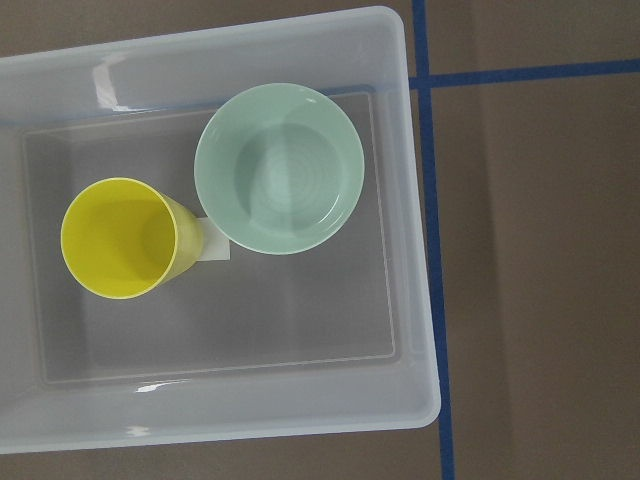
Of the frosted white box at x=420, y=251 and the yellow cup at x=121, y=239, nearest the camera position is the frosted white box.
The distance from the camera to the pale green bowl at x=278, y=168 is 36.5 cm.
The distance from the camera to point x=3, y=311 is 35.4 cm.
From where the picture was taken, point x=525, y=137 is about 35.6 cm away.
The range from the camera to point x=496, y=58 is 35.8 cm.
The camera sees point x=371, y=280 at a depth of 36.4 cm.
The picture puts point x=357, y=376 at a depth of 35.1 cm.
As far as I can tell, point x=377, y=350 is 36.3 cm from the camera.
